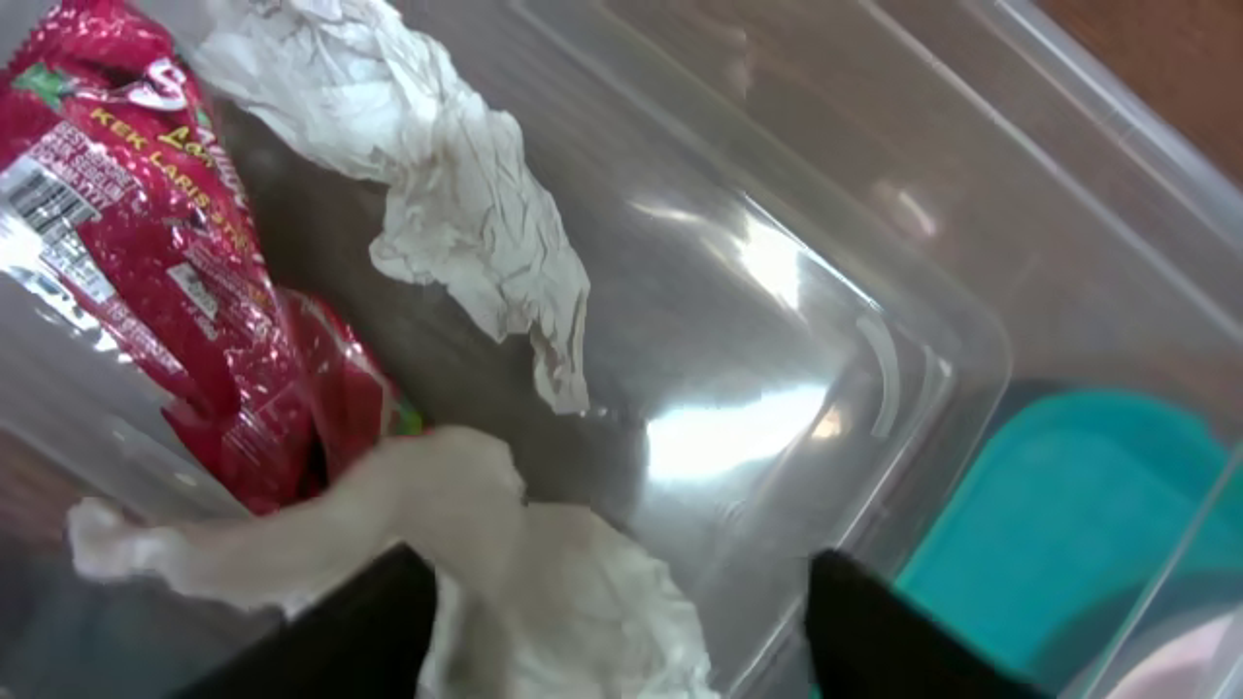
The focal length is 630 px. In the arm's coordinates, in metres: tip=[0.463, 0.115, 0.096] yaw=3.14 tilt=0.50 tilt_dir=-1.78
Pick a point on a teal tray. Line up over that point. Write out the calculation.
Teal tray: pixel (1088, 507)
Spot straight below the gripper: (583, 474)
Error right in the image ≈ 0.166 m
Error up in the image ≈ -0.013 m
Image right, in the arm's axes = (cos(yaw), sin(yaw)) = (cos(3.14), sin(3.14)) = (-1.000, 0.002)
Image up, in the arm's axes = (-sin(yaw), cos(yaw)) = (-0.002, -1.000)
Move = error right × image right + error up × image up = 0.166 × (-1.000, 0.002) + (-0.013) × (-0.002, -1.000) = (-0.166, 0.013) m
Goal = tip + move = (0.463, 0.115) + (-0.166, 0.013) = (0.297, 0.128) m
Distance to move = √((-0.166)² + 0.013²) = 0.167 m
Lined up already (within 0.02 m)? 0.167 ≥ 0.02, so no
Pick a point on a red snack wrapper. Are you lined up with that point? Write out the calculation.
Red snack wrapper: pixel (175, 253)
Spot straight below the gripper: (583, 474)
Error right in the image ≈ -0.100 m
Error up in the image ≈ 0.059 m
Image right, in the arm's axes = (cos(yaw), sin(yaw)) = (cos(3.14), sin(3.14)) = (-1.000, 0.002)
Image up, in the arm's axes = (-sin(yaw), cos(yaw)) = (-0.002, -1.000)
Move = error right × image right + error up × image up = -0.100 × (-1.000, 0.002) + 0.059 × (-0.002, -1.000) = (0.100, -0.059) m
Goal = tip + move = (0.463, 0.115) + (0.100, -0.059) = (0.563, 0.056) m
Distance to move = √(0.100² + (-0.059)²) = 0.116 m
Lined up (within 0.02 m)? 0.116 ≥ 0.02, so no
